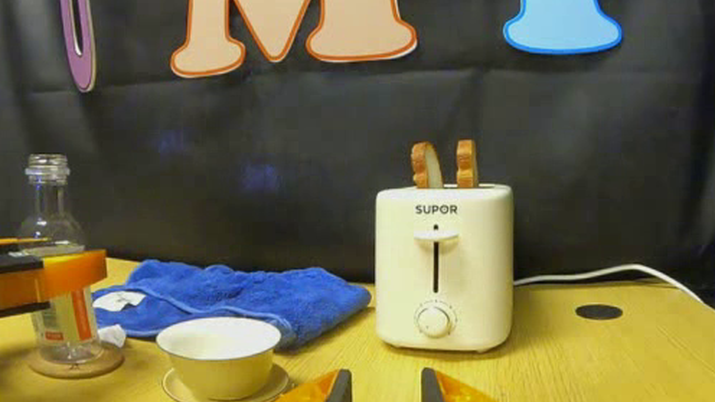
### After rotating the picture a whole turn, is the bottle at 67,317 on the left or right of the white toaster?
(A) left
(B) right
A

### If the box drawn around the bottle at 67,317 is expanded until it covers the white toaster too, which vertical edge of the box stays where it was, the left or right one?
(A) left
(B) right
A

